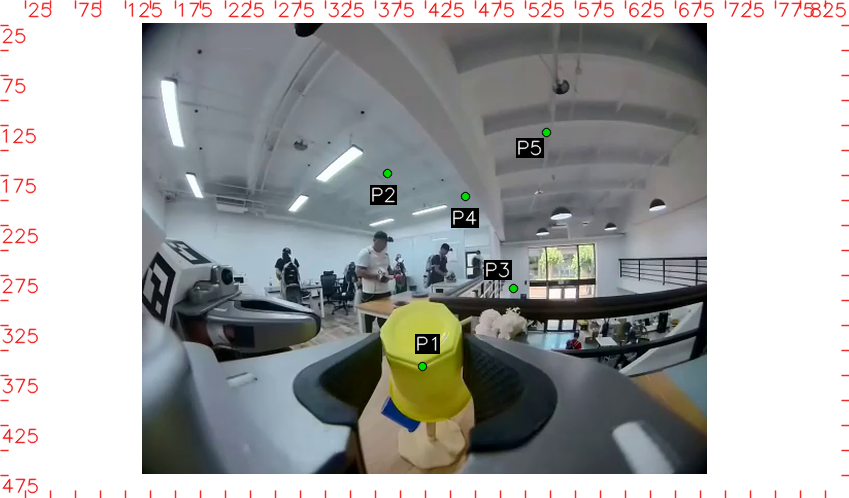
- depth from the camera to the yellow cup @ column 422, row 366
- 0.07 m
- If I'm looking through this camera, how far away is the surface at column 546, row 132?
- 2.37 m
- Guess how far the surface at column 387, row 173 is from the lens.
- 4.08 m
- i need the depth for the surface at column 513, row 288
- 6.28 m
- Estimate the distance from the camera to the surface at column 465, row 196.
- 5.45 m
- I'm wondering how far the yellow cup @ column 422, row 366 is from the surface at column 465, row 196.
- 5.91 m
